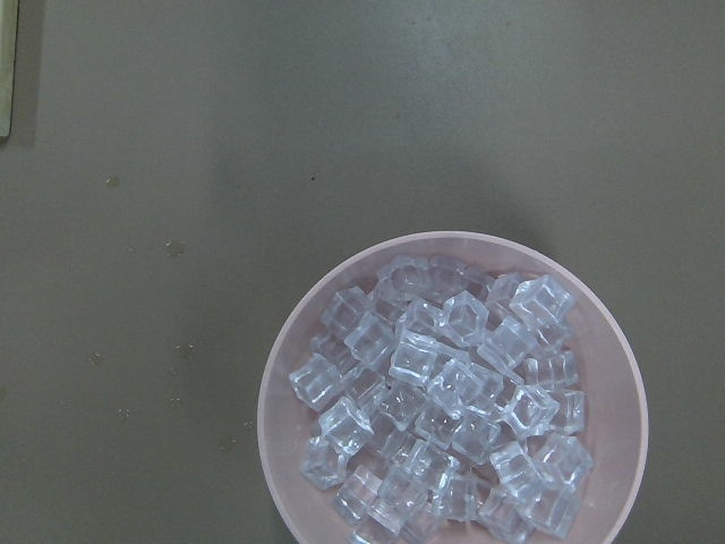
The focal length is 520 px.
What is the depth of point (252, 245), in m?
0.38
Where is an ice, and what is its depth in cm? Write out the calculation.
Location: (315, 382)
Opposite edges: (299, 398), (333, 366)
Size in the image = sqrt((333 - 299)^2 + (398 - 366)^2) = 47 px
Physical size ≈ 2.7 cm
Depth = focal length * physical size / size in the image = 520 * 2.7 / 47 = 29.9 cm
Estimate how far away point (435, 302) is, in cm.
31.1
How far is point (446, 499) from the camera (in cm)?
30.9
